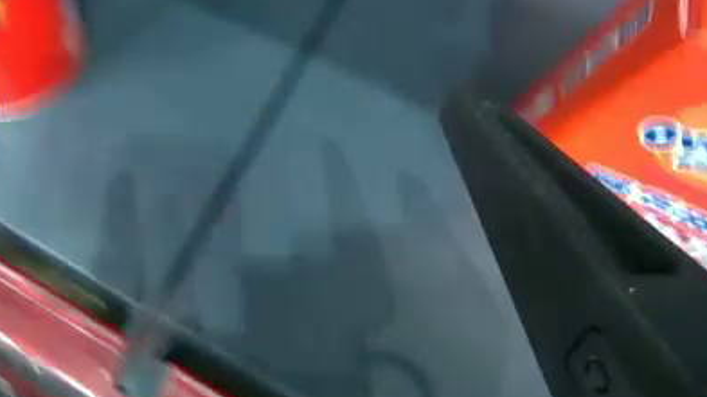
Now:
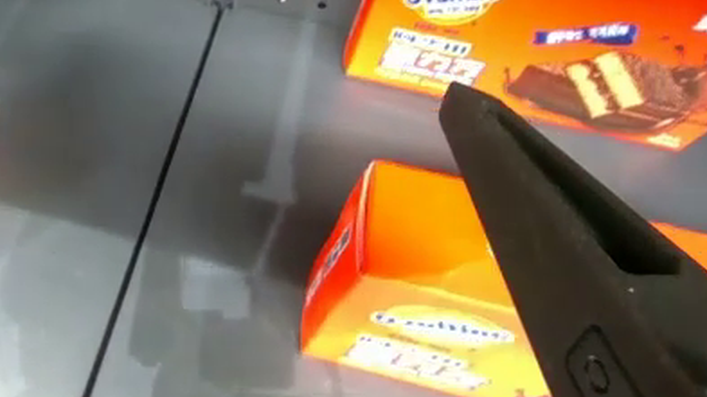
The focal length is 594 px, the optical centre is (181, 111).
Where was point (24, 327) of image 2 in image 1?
[173, 113]
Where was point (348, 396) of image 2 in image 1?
hidden
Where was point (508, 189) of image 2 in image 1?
on the gripper
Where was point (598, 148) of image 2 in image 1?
out of view
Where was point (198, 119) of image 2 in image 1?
out of view
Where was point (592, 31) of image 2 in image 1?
out of view
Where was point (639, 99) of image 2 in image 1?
out of view
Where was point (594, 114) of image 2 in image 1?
out of view
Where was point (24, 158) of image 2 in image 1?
out of view
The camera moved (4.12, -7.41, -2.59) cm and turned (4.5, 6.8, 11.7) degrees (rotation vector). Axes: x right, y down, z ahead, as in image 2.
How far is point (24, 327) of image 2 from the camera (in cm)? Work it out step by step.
Same point in image 1: (173, 113)
Lens distortion: small
With the camera's turn undone = (173, 113) rotated by (-4.5, -6.8, -11.7) degrees = (108, 169)
Disparity in y = 169 − 327 = -158 px
Pixels from centre = 169 − 111 = 58 px
Depth = (focal length × move down − pixels from centre × move ahead) / disparity = (594 × (-7.41) − 58 × (-2.59)) / (-158) = (-4401.54 − (-150.22)) / (-158) = -4251.32 / (-158) = 26.9 cm
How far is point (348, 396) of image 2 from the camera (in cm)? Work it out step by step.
Same point in image 1: hidden, so can't triangulate
Estimated depth ≈ 24.9 cm
